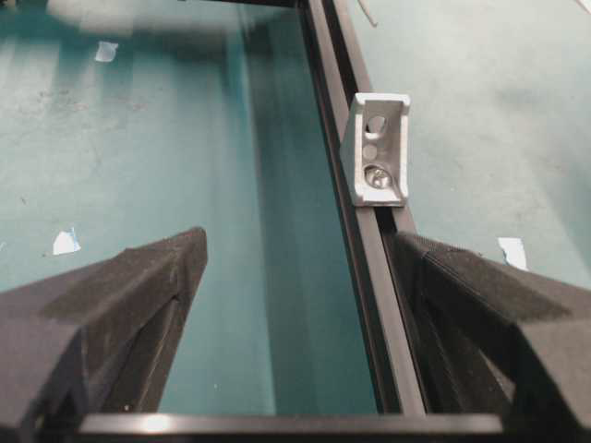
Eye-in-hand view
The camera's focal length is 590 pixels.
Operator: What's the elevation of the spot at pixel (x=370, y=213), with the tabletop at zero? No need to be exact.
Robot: 4 centimeters
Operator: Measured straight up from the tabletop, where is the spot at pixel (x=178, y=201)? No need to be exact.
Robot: 0 centimeters
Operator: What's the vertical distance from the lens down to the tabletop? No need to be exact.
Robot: 18 centimeters
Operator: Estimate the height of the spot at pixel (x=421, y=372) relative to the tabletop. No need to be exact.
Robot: 4 centimeters
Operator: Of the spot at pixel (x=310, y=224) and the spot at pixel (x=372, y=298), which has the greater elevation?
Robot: the spot at pixel (x=372, y=298)
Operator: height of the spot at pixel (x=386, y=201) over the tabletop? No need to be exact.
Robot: 4 centimeters
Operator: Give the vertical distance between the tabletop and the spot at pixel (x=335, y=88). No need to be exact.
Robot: 4 centimeters
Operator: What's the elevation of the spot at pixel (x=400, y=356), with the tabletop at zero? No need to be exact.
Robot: 4 centimeters
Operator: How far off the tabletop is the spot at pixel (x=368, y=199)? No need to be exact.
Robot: 4 centimeters
